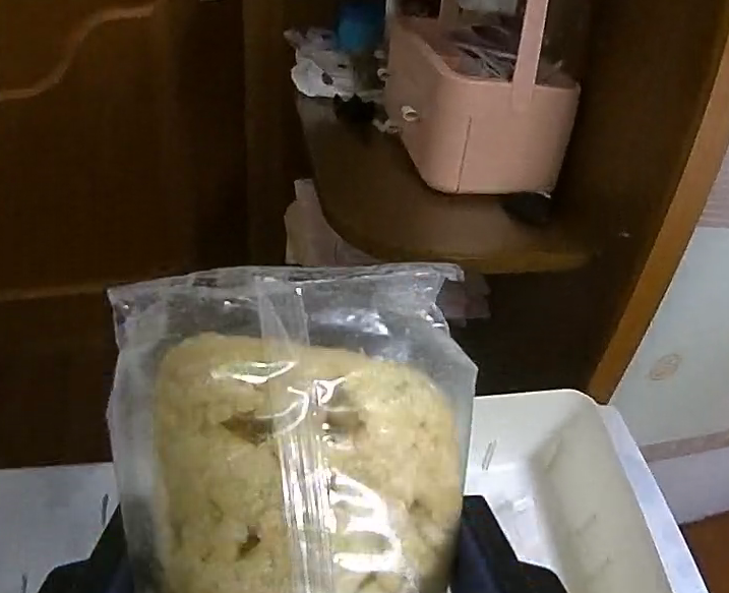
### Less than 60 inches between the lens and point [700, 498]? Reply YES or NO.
YES

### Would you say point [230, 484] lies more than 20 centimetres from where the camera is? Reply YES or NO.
NO

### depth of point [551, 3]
The camera is 59.0 centimetres from point [551, 3].

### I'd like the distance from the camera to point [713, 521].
Roughly 121.2 centimetres from the viewpoint.

